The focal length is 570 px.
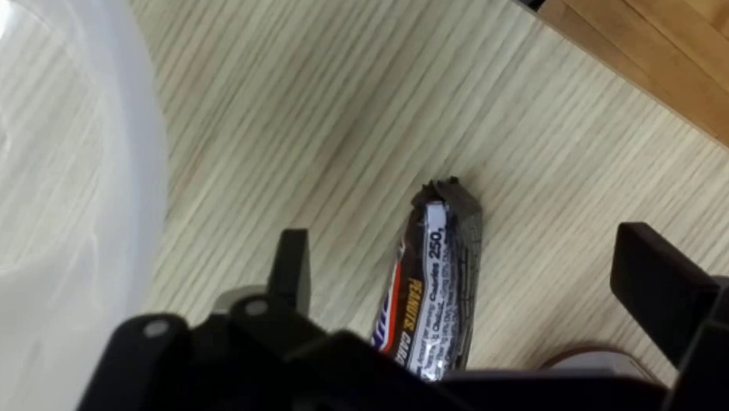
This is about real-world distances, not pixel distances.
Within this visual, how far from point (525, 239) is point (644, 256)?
0.237ft

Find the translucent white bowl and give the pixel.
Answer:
[128, 144]

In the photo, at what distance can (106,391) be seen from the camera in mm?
89

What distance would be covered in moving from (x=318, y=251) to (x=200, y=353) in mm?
108

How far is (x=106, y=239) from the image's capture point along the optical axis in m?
0.212

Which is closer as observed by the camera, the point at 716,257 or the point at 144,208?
the point at 144,208

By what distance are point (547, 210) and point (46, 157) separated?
0.187 metres

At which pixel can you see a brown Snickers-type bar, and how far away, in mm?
(431, 293), 189 mm

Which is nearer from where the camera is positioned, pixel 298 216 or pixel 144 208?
pixel 144 208

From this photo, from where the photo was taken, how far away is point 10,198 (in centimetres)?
20.9

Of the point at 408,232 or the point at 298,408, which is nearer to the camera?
the point at 298,408

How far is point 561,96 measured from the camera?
20.5 centimetres

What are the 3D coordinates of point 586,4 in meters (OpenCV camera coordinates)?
(0.345, -0.313, 0.877)

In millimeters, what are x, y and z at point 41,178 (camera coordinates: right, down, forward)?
(-119, -10, 208)

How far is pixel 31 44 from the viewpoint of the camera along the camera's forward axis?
0.197 metres

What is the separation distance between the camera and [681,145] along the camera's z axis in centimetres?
20.9

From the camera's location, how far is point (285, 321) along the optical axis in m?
0.107

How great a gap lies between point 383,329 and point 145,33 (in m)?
0.136

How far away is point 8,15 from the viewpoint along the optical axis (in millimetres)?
195
